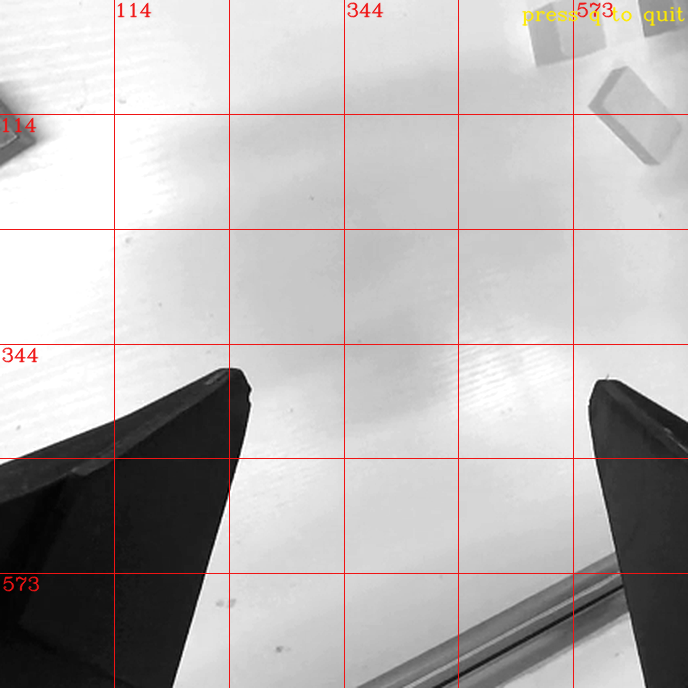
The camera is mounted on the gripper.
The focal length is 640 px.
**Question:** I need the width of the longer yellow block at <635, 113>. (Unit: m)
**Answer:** 0.030 m

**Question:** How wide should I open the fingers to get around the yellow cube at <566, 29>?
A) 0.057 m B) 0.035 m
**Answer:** B)

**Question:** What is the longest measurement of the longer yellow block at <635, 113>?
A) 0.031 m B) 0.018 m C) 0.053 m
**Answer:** C)

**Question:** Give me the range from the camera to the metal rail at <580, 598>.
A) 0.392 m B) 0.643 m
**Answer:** A)

